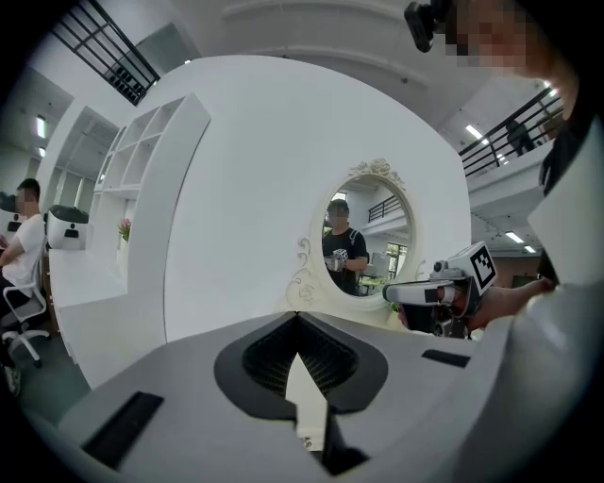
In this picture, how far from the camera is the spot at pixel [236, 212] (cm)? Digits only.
64.8
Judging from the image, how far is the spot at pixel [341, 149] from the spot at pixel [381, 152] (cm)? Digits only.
22.4
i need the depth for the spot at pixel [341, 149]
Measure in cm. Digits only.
62.7
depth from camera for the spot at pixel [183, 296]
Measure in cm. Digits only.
64.2
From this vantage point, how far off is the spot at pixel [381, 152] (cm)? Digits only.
61.8
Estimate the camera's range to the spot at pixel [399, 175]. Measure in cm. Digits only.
60.3
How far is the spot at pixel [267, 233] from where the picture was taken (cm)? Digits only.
62.6
